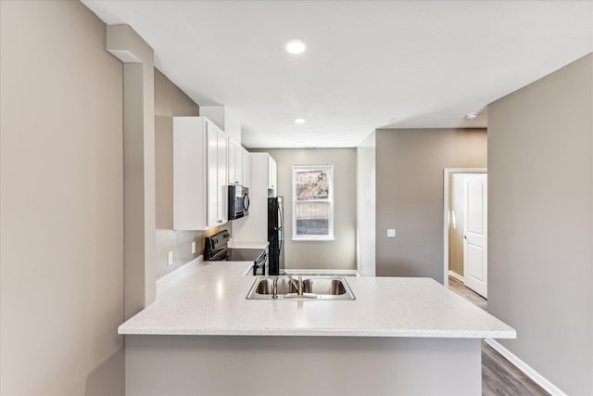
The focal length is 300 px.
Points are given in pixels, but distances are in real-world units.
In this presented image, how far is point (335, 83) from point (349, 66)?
0.35 meters

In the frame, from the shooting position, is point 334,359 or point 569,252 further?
point 569,252

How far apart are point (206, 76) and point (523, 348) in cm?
368

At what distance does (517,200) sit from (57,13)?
359 centimetres

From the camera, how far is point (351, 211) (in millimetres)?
6000

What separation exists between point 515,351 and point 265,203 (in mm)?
3252

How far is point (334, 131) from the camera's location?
445 centimetres

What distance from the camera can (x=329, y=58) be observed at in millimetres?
2074

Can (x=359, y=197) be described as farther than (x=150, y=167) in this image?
Yes

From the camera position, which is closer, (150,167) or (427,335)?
(427,335)

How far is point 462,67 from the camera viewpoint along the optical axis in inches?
88.1

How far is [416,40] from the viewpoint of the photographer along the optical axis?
183 cm

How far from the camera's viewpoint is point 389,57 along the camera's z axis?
2.07 m

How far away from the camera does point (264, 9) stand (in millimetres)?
1533

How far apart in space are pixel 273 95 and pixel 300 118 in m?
0.90

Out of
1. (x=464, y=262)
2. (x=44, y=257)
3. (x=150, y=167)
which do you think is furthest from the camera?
(x=464, y=262)

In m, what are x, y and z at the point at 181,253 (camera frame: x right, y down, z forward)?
(-1.04, 0.50, 2.65)

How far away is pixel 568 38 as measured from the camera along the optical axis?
1.85 m

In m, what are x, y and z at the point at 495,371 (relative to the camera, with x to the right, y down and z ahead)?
(1.86, 1.62, 2.76)

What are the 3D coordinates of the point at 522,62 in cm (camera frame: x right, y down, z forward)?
(167, -100, 219)

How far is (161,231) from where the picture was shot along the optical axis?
2287 millimetres

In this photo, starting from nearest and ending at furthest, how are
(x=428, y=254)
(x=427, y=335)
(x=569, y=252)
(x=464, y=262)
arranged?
(x=427, y=335) → (x=569, y=252) → (x=428, y=254) → (x=464, y=262)

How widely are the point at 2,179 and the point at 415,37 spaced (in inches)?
84.0
